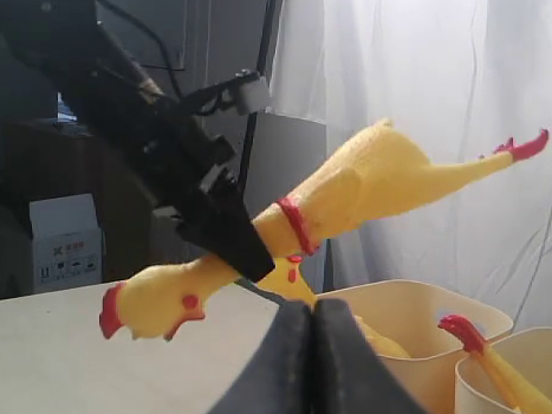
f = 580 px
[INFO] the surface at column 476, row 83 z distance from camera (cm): 91
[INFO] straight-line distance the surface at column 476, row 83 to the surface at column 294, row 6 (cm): 56
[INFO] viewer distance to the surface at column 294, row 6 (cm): 131
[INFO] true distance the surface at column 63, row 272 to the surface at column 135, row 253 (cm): 36
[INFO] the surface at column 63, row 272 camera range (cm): 175
